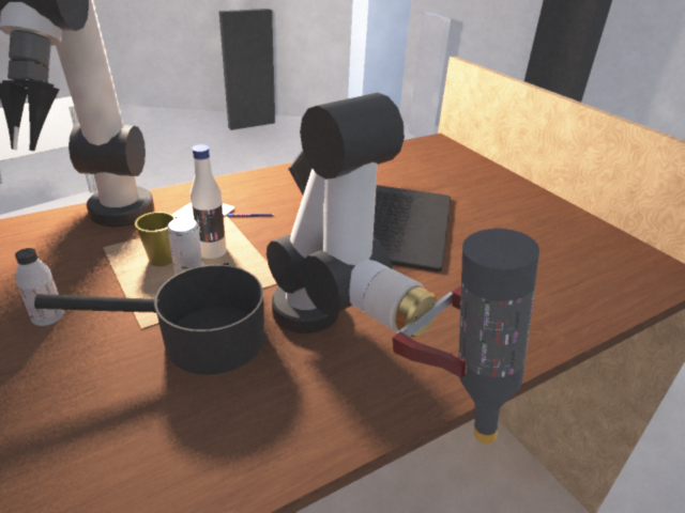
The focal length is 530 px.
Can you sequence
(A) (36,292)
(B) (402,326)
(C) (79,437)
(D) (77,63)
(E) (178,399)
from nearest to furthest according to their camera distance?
(B) (402,326), (C) (79,437), (E) (178,399), (A) (36,292), (D) (77,63)

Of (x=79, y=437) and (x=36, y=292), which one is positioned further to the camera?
(x=36, y=292)

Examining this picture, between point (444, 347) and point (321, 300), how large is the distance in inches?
10.35

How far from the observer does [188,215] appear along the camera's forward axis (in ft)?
3.98

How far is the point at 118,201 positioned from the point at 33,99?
37.7 cm

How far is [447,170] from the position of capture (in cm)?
150.0

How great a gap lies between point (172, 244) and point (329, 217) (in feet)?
1.18

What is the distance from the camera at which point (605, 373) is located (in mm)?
1415

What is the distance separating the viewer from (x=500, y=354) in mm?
571

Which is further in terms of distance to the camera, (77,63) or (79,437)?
(77,63)

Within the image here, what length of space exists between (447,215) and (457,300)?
58.6 cm

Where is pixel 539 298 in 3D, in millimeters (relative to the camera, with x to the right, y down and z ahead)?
(386, 83, 1028)

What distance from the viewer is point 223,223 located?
1.07 m

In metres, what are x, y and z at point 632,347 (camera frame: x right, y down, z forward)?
(0.729, 0.231, 1.324)

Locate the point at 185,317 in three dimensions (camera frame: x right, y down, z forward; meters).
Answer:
(-0.278, 0.109, 0.931)

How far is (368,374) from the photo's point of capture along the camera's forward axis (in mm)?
845

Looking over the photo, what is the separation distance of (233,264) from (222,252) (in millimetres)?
42

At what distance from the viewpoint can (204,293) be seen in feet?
3.07

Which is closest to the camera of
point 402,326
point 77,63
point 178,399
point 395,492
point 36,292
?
point 402,326

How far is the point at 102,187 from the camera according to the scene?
3.776ft

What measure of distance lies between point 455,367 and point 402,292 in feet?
0.40

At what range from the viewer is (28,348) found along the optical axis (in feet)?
2.81
